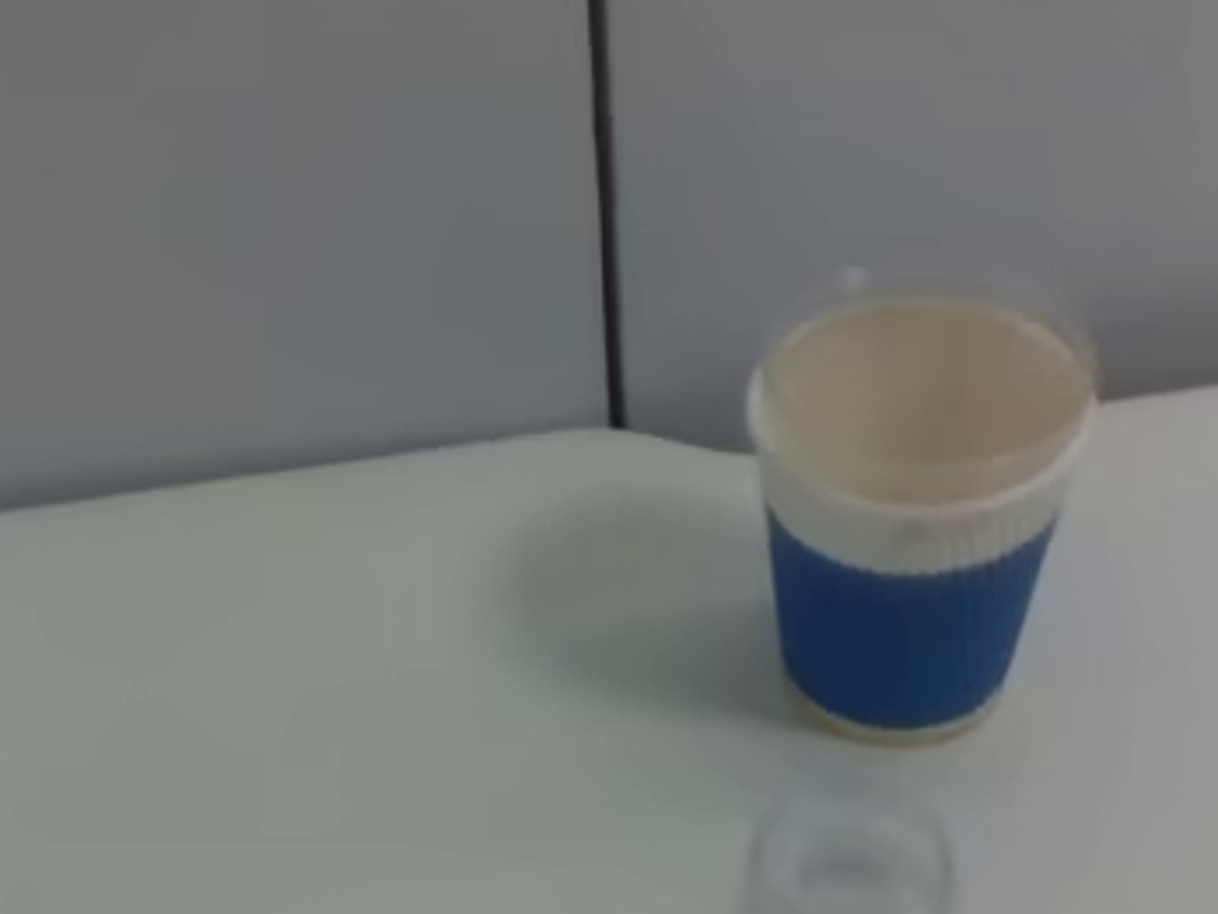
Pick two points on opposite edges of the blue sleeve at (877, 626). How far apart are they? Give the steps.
Real size: about 5.6 cm
Edges: (781, 623), (1019, 632)
Size in pixels = sqrt((1019 - 781)^2 + (632 - 623)^2) = 238 px
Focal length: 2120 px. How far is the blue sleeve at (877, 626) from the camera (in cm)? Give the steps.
Distance from the camera = focal length * real size / size in pixels = 2120 * 5.6 / 238 = 49.9 cm
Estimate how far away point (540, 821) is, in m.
0.522
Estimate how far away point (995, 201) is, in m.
0.594
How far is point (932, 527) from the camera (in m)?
0.468
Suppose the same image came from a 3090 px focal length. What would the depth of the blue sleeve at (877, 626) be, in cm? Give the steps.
Distance from the camera = focal length * real size / size in pixels = 3090 * 5.6 / 238 = 72.7 cm
